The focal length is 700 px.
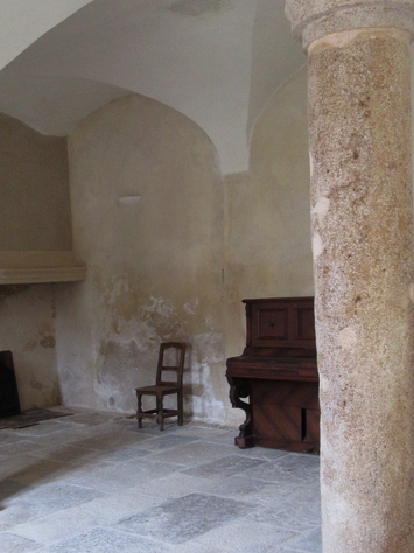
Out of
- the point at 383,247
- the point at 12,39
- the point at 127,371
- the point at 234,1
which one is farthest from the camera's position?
the point at 127,371

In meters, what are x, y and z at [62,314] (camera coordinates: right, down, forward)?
(-1.89, 0.49, 9.18)

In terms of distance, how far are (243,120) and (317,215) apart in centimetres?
477

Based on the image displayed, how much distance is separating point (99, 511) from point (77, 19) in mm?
3820

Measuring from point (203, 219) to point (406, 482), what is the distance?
212 inches

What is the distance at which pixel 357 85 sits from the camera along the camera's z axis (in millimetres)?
2342

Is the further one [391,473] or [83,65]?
[83,65]

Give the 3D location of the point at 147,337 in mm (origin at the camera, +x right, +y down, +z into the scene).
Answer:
(-691, 710, 8163)

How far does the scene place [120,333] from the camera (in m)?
8.45

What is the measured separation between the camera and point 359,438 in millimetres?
2343

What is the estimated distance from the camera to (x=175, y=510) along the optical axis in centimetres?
462

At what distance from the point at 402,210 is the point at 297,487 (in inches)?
124

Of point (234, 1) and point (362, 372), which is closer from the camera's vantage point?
point (362, 372)

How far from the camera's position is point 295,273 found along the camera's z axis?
6.86m

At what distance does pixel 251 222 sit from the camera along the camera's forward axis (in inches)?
282

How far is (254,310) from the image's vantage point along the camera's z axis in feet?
20.8

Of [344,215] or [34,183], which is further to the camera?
[34,183]

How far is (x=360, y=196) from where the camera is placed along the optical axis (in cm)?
233

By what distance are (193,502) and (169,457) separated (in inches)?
50.4

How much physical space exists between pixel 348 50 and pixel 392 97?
22 cm

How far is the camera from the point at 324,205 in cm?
239

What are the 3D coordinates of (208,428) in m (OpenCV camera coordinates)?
(0.01, 1.56, 7.23)

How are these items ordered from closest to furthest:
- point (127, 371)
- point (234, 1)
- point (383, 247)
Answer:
point (383, 247), point (234, 1), point (127, 371)
